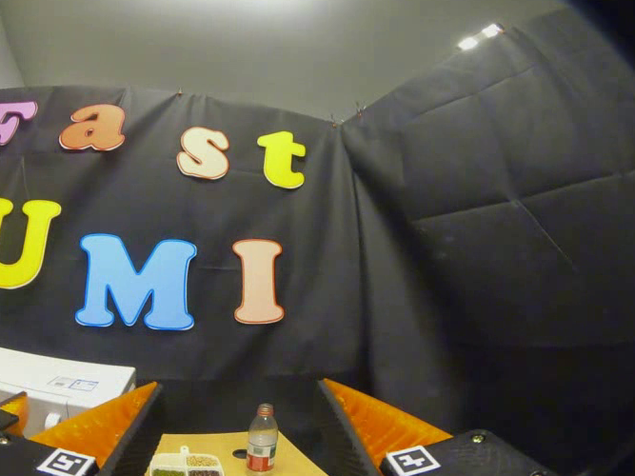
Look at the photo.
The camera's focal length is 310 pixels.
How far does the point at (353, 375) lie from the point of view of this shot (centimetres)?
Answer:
Its depth is about 87.3 cm.
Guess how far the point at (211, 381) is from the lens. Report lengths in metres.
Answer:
Somewhere near 0.712 m.
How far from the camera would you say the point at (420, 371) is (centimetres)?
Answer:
Roughly 75.0 cm.
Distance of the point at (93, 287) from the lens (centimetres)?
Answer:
Close to 63.5 cm.
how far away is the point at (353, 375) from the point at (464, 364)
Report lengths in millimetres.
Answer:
Estimated: 364 mm.
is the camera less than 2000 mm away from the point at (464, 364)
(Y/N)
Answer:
Y
